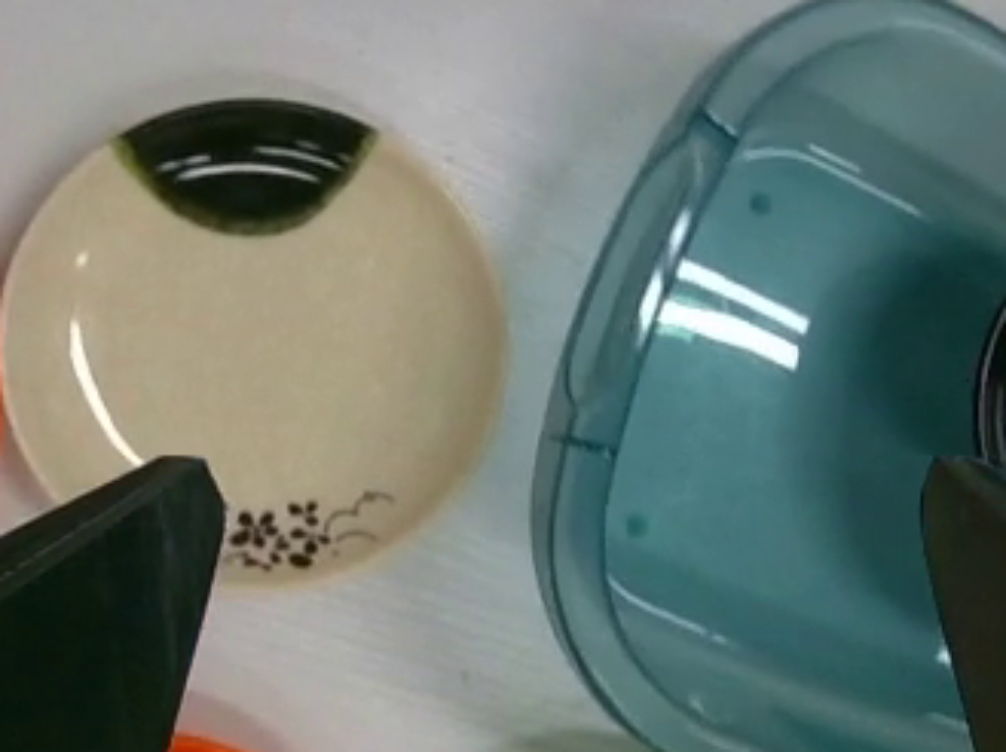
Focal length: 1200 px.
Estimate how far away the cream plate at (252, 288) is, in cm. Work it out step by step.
True size ≈ 14.9 cm
Edges: (27, 233), (489, 429)
Size in pixels = √((489 - 27)² + (429 - 233)²) = 502 px
Depth = focal length · true size / size in pixels = 1200 · 14.9 / 502 = 35.6 cm
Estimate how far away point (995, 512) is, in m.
0.13
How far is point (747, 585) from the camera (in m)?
0.44
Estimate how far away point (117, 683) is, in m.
0.12
